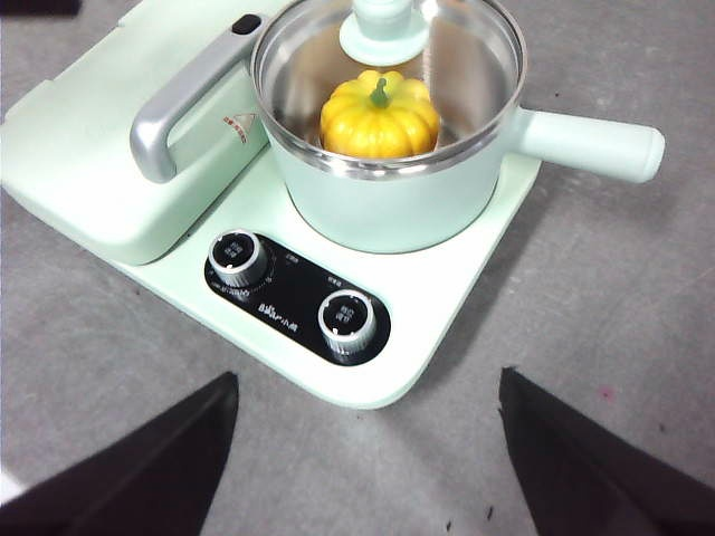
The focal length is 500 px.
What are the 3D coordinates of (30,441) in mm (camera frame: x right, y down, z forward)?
(-231, 121, 347)

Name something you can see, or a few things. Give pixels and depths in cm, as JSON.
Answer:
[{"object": "steamer", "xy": [391, 207], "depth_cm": 28.4}]

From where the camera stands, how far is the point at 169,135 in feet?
1.086

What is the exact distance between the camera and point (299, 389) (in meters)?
0.350

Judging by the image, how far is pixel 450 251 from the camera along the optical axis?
0.331 meters

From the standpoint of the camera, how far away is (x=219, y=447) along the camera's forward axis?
10.9cm

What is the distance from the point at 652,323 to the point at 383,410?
0.198 metres

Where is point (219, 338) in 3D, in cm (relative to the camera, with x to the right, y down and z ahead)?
(-10.9, 5.4, 37.3)

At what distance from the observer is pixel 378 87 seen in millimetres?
321

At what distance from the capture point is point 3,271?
41.5 centimetres

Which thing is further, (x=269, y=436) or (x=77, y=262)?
(x=77, y=262)

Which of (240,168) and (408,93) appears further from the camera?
(240,168)

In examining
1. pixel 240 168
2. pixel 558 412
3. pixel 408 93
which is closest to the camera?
pixel 558 412

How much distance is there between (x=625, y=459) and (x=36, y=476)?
0.381 m

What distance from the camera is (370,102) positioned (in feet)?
1.083

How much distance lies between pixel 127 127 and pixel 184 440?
32.3cm

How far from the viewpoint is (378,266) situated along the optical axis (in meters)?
0.329

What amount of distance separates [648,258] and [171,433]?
0.381 meters
